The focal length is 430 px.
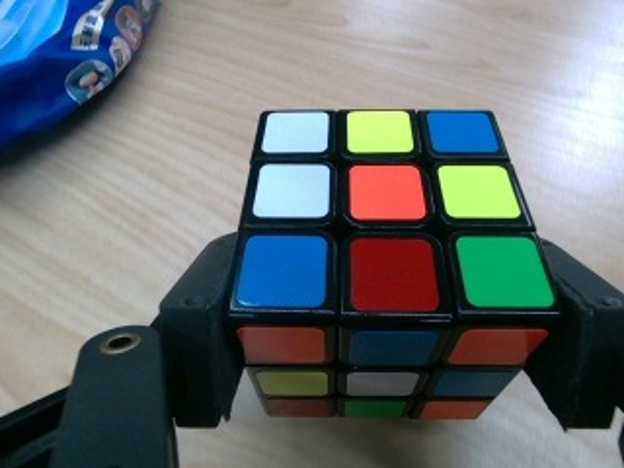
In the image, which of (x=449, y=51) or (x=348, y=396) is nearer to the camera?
(x=348, y=396)

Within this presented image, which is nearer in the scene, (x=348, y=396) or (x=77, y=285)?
(x=348, y=396)

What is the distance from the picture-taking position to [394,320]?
0.07m

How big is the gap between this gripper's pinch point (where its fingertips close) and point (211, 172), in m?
0.10

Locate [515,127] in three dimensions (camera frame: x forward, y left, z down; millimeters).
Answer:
(189, -95, -49)

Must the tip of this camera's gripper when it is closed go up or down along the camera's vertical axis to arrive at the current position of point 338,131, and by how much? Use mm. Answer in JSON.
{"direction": "up", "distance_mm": 29}

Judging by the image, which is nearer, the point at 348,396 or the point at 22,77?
the point at 348,396

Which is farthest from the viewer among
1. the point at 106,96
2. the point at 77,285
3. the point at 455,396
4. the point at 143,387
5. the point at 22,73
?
the point at 106,96

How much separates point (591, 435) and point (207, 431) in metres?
0.11

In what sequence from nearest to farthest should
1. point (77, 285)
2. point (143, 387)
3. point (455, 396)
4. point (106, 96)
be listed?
point (143, 387)
point (455, 396)
point (77, 285)
point (106, 96)

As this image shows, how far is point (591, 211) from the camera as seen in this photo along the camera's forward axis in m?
0.16

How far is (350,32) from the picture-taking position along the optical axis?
24.1cm

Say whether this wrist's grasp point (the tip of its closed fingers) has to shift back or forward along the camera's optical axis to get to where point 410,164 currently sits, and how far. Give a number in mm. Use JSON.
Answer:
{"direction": "back", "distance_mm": 27}

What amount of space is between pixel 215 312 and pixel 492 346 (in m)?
0.05

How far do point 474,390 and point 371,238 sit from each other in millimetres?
40

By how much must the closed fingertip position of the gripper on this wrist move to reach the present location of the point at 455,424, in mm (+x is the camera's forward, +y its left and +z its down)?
(8, -25, 49)

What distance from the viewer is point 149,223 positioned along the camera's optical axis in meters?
0.17

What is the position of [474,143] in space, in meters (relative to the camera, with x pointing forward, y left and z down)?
(0.087, -0.034, -0.019)

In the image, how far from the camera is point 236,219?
0.547 feet

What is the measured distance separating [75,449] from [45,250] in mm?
137

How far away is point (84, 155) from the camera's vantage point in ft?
0.63

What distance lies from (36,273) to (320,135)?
12.5 centimetres

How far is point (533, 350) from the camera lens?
7.2 cm

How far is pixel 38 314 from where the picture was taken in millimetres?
148

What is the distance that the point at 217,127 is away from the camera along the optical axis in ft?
0.65

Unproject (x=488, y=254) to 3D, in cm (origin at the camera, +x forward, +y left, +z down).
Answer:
(7.2, -3.1, 0.4)

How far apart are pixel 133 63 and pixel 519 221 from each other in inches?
8.76
